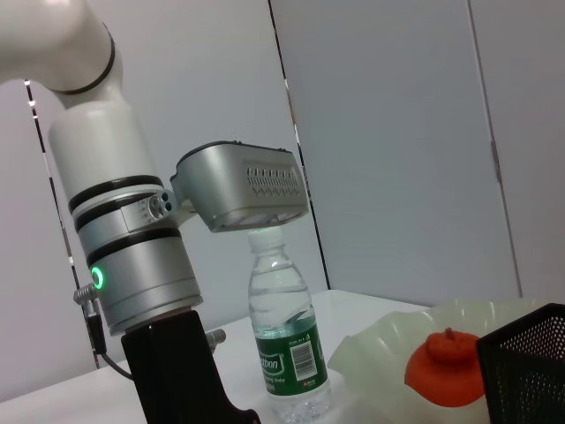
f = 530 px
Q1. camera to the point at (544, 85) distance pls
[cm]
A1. From the viewpoint of this photo, the point at (544, 85) is 53.0 centimetres away.

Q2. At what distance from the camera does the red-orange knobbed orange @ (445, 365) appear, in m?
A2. The red-orange knobbed orange @ (445, 365) sits 0.423 metres from the camera.

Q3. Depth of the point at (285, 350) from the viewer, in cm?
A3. The range from the camera to the point at (285, 350) is 48.3 centimetres.

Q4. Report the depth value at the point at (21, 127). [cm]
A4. From where the picture was taken, the point at (21, 127) is about 77.4 centimetres away.

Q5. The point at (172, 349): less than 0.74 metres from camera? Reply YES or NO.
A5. YES

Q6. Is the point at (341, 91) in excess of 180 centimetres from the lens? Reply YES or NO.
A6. NO

